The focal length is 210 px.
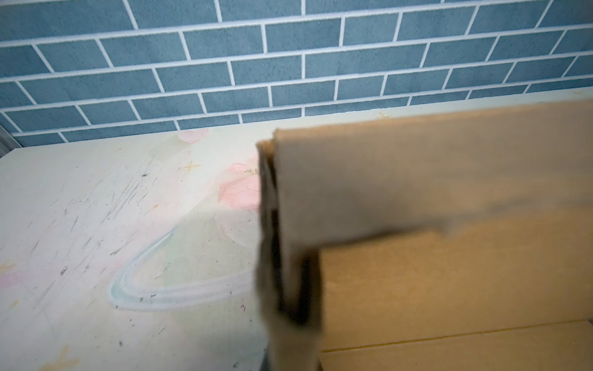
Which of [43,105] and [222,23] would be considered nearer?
[222,23]

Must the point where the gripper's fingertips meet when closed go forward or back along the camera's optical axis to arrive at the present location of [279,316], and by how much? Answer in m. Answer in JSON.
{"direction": "back", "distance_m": 0.044}

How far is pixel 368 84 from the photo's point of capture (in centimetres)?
39.9

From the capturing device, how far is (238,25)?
323mm

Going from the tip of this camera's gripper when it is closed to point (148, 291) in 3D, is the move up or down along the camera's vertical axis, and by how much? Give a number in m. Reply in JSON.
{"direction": "down", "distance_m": 0.019}

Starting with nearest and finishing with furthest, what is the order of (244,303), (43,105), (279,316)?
(279,316) → (244,303) → (43,105)

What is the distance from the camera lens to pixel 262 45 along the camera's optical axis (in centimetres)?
34.3

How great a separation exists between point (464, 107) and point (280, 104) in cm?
33.9

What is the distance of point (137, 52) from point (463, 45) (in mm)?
555

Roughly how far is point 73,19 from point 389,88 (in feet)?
1.700

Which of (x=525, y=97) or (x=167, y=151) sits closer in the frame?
(x=167, y=151)

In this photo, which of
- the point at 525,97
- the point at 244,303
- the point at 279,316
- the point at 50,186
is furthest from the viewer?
the point at 525,97

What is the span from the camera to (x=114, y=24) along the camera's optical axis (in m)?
0.308

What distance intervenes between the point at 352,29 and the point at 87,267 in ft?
1.506

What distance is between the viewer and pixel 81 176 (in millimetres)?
304

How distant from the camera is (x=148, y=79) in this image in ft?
1.175

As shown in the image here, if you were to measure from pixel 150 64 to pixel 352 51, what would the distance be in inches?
13.49

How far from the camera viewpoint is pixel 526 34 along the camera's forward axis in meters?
0.370

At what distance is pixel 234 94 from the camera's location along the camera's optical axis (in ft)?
1.271

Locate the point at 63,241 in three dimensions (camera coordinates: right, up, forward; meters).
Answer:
(-0.239, -0.038, 0.220)

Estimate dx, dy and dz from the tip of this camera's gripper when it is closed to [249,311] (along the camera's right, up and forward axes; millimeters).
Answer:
(-29, -27, 66)

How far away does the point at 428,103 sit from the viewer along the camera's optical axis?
1.420ft

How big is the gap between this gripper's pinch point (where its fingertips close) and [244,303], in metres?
0.081

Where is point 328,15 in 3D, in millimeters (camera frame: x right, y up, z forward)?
(63, 273, 325)

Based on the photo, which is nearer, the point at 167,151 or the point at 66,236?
the point at 66,236

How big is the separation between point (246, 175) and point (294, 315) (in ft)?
0.796

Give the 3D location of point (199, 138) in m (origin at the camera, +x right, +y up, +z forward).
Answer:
(-0.152, 0.103, 0.356)
